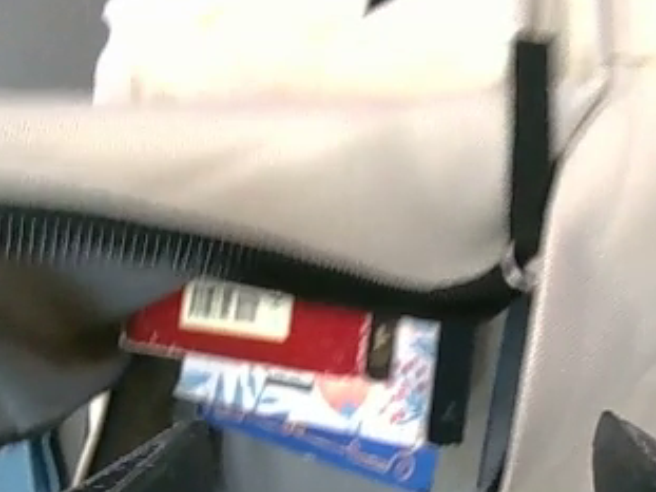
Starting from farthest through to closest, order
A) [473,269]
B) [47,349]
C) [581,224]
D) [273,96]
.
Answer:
[47,349], [273,96], [473,269], [581,224]

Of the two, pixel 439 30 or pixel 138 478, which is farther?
pixel 439 30

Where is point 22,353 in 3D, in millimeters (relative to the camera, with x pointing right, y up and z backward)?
(-105, -38, -295)

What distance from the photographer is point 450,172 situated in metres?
0.211

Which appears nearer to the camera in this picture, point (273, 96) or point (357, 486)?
point (273, 96)

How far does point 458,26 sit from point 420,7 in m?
0.016

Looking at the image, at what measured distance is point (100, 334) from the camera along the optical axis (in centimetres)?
32.7

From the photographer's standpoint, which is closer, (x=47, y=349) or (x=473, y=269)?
(x=473, y=269)

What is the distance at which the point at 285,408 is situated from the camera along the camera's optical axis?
28.9 centimetres

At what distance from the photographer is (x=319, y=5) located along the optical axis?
10.27 inches

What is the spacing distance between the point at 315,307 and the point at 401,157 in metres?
0.075

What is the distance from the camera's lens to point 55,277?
0.293 meters

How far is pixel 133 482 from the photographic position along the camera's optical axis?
110mm

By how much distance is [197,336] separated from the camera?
1.022 feet

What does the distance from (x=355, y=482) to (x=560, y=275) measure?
17.0 cm

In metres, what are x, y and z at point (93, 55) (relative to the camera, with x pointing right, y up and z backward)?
(-0.154, 0.125, -0.584)

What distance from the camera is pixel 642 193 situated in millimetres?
193

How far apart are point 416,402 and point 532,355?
69 millimetres

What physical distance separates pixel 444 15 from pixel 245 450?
234mm

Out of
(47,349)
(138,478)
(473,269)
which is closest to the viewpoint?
(138,478)

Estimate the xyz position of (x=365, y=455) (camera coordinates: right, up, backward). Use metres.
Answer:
(0.012, -0.069, -0.268)

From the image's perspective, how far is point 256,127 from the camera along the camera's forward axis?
0.214m

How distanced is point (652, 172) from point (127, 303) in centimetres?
20.2
